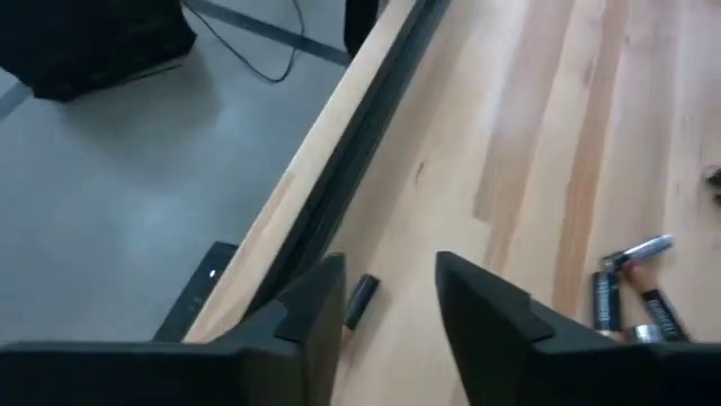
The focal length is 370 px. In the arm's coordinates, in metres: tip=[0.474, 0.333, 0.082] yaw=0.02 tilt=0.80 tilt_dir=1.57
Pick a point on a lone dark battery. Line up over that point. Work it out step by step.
Lone dark battery: pixel (359, 299)
Where the gripper would land: (380, 316)
Offset right in the picture ≈ -0.011 m
Offset up in the picture ≈ 0.007 m
Picture right, in the arm's axes = (cos(yaw), sin(yaw)) = (cos(0.02), sin(0.02)) = (1.000, 0.020)
Picture up, in the arm's axes = (-sin(yaw), cos(yaw)) = (-0.020, 1.000)
Move = offset right × picture right + offset up × picture up = -0.011 × (1.000, 0.020) + 0.007 × (-0.020, 1.000) = (-0.011, 0.007) m
New position = tip + move = (0.474, 0.333) + (-0.011, 0.007) = (0.463, 0.340) m
Distance to move = √((-0.011)² + 0.007²) = 0.013 m
Already lined up (within 0.02 m)? 0.013 < 0.02, so yes
